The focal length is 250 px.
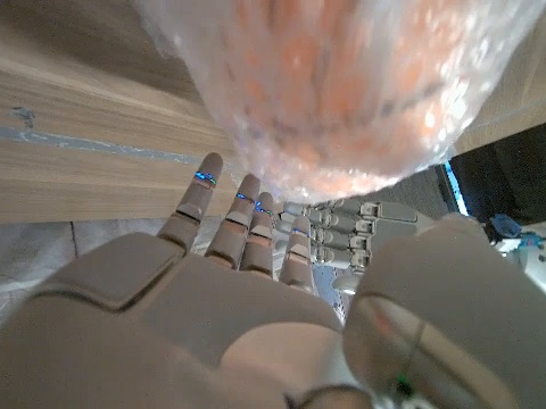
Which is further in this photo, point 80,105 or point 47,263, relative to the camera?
point 47,263

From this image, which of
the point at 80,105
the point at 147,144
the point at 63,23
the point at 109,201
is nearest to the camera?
the point at 63,23

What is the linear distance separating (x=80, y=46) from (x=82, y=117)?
0.238 feet

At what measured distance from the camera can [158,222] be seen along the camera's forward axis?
0.546 meters

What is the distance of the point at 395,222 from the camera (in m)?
0.316

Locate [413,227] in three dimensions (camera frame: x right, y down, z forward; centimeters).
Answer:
(17.6, 2.7, 31.8)

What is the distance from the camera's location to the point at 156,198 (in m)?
0.421

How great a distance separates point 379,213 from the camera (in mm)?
316

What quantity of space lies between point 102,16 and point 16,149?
6.52 inches

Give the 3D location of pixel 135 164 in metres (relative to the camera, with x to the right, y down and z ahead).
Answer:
(-0.162, -0.044, 0.299)

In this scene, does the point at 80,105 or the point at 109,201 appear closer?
the point at 80,105

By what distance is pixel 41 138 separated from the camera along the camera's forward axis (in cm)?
21.7

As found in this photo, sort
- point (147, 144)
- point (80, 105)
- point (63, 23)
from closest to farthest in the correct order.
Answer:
point (63, 23) → point (80, 105) → point (147, 144)

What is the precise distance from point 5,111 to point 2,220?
276 mm

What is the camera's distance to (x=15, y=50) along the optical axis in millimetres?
143

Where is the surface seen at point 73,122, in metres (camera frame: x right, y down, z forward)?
(-0.164, -0.062, 0.208)

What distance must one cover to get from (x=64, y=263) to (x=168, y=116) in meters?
0.350

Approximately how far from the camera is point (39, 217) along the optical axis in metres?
0.377

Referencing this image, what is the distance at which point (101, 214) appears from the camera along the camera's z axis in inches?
16.98

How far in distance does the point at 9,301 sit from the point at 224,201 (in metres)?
0.361

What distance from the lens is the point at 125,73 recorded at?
0.176 m

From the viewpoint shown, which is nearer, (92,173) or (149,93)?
(149,93)

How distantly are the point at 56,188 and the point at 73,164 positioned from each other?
71 mm
